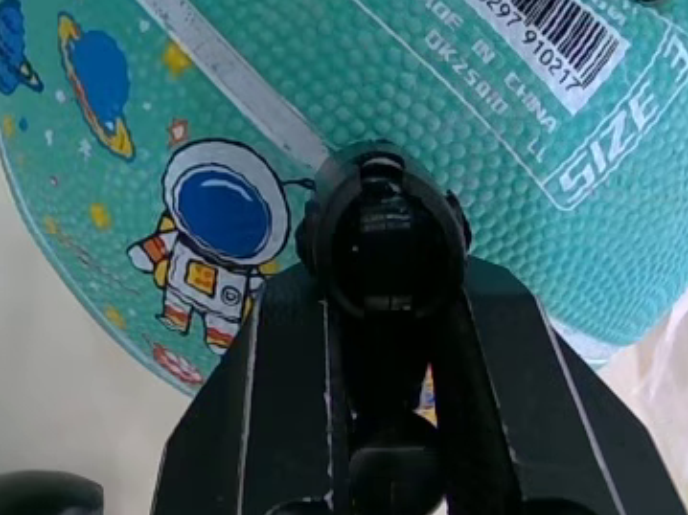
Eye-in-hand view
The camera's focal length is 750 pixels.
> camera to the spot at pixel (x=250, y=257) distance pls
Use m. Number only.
0.106
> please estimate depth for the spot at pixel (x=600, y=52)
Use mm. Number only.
98
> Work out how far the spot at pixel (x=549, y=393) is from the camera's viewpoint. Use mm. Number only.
69
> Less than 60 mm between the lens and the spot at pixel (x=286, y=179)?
No
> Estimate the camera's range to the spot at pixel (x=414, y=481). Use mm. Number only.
85
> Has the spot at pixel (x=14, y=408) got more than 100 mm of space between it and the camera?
Yes
